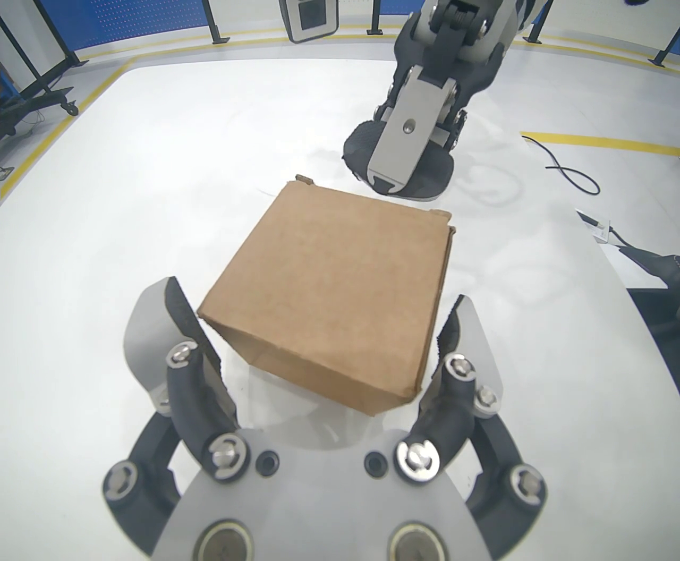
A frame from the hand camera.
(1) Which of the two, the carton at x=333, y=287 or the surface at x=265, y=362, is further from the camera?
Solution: Probably the surface at x=265, y=362.
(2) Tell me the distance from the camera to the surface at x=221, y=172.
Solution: Depth: 26.0 centimeters.
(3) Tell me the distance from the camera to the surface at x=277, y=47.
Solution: Close to 207.1 centimeters.
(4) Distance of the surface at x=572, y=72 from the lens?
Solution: Roughly 174.9 centimeters.
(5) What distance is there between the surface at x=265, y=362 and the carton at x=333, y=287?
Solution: I'd say 5.9 centimeters.
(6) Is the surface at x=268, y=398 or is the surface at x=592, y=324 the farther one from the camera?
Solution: The surface at x=592, y=324 is farther.
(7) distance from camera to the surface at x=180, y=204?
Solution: Around 23.7 centimeters.
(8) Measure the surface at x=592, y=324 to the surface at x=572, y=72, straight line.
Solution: Best guess: 290.5 centimeters.
